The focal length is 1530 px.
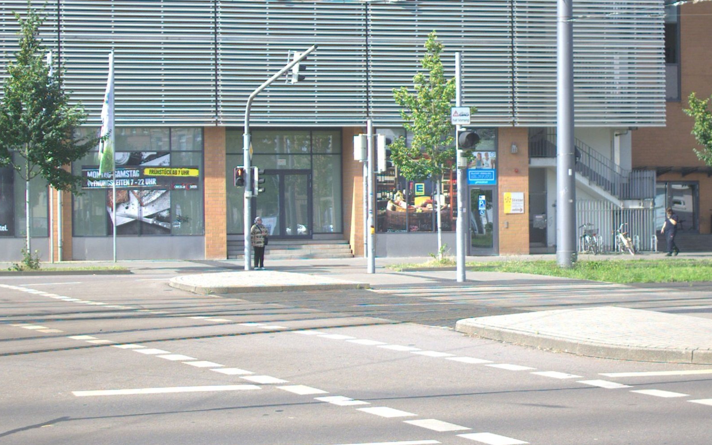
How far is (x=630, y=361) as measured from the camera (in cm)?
1452

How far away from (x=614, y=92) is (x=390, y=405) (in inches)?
1806

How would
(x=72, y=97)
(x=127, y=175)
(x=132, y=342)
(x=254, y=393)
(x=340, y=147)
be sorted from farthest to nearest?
(x=340, y=147)
(x=127, y=175)
(x=72, y=97)
(x=132, y=342)
(x=254, y=393)

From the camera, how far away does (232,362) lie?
1404cm

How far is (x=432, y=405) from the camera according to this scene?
1124cm

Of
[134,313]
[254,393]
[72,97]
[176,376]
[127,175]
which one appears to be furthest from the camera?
[127,175]

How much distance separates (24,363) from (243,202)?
42.0 meters

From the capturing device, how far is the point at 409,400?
11.6m

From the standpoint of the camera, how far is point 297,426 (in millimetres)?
10197

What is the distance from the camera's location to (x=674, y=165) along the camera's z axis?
205 ft

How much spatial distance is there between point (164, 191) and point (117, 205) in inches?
66.3

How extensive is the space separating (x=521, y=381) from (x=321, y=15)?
41.9m

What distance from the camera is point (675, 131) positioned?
62503 mm

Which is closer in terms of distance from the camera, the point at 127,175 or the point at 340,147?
the point at 127,175

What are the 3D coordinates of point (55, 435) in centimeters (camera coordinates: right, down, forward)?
(-193, 136, 980)

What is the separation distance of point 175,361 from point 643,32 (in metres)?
44.3

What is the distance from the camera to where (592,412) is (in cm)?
1097

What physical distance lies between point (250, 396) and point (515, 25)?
44633 millimetres

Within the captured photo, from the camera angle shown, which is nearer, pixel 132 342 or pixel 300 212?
pixel 132 342

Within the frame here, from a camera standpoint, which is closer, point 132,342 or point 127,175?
point 132,342

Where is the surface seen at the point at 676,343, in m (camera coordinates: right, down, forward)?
(3.11, 1.17, 14.87)

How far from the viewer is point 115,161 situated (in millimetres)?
50303

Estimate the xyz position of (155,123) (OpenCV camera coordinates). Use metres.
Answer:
(-6.91, -3.39, 52.76)
